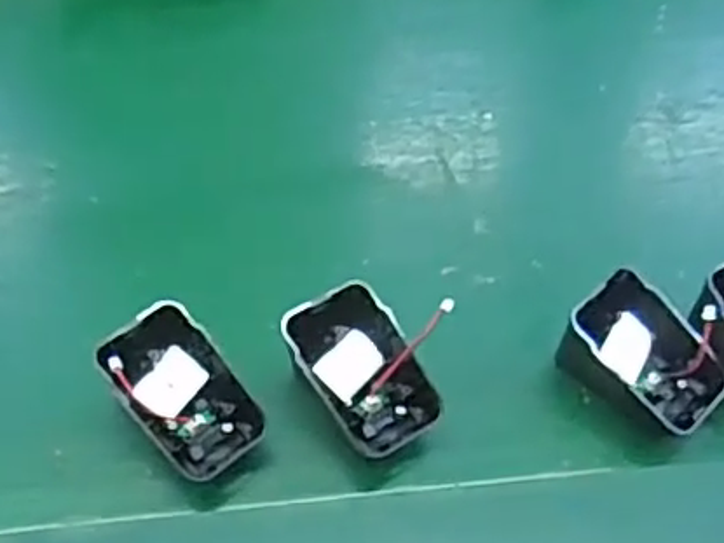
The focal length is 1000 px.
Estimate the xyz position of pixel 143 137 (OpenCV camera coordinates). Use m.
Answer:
(-0.160, -0.095, 0.744)

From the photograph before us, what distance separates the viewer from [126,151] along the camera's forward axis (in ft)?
2.451

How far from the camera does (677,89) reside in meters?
0.593

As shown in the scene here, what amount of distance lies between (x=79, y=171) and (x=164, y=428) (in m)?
0.391

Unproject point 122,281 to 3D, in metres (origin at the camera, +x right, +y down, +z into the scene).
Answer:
(-0.184, 0.010, 0.768)

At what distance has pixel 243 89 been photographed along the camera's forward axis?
728 millimetres

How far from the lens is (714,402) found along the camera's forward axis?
0.423m

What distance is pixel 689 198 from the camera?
0.522 meters

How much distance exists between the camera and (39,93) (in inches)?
28.56

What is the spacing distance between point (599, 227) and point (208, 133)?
0.338m

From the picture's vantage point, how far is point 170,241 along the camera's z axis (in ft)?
2.518

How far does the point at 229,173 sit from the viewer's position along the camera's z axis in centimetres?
75.1

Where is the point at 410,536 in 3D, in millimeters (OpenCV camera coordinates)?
(19, 103, 378)

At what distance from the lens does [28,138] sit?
73.4 cm

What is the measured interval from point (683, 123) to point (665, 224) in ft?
0.275
